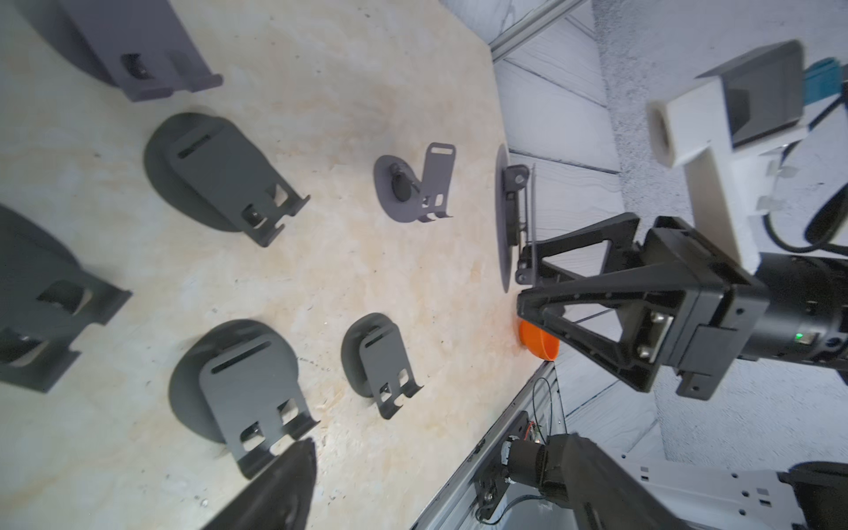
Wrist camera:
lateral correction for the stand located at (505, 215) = Right 43mm.
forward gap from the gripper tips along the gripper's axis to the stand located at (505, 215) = 112mm.
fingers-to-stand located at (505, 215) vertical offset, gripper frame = Up 41mm.
